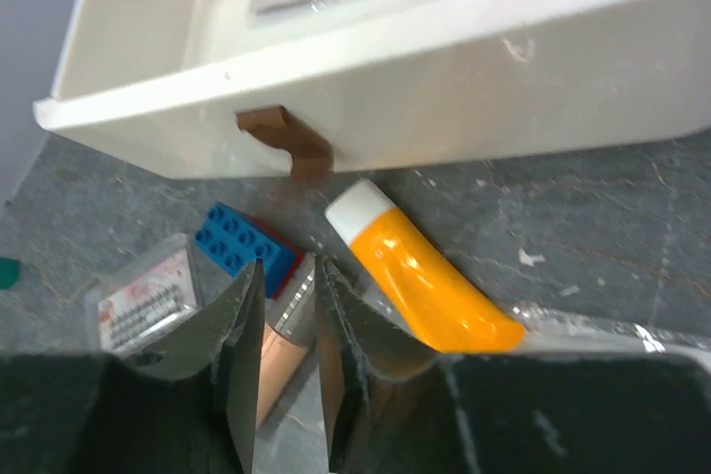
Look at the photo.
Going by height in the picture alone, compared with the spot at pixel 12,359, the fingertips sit higher.
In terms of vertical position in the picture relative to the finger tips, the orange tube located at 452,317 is further down.
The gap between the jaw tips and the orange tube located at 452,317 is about 0.110 m.
